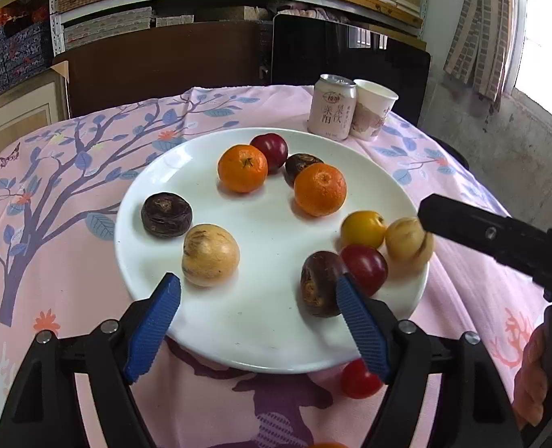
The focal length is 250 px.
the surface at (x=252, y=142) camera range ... 24 cm
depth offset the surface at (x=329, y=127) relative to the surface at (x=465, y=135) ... -74 cm
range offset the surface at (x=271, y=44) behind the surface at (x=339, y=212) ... 61 cm
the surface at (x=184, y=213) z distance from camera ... 18 cm
